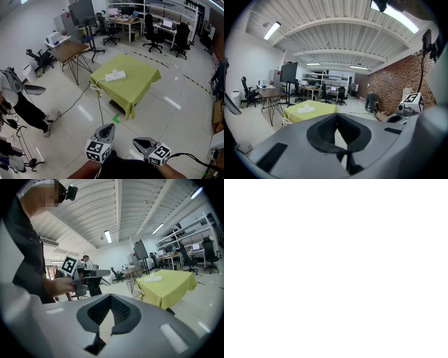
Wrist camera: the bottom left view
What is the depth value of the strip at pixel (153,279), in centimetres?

56.1 centimetres

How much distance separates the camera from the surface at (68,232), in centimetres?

144.2 centimetres

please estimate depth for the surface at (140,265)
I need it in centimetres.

306.2 centimetres

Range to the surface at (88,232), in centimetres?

198.7 centimetres

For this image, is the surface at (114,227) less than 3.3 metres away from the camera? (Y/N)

Y

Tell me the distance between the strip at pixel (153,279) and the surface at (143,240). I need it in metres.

4.026 metres

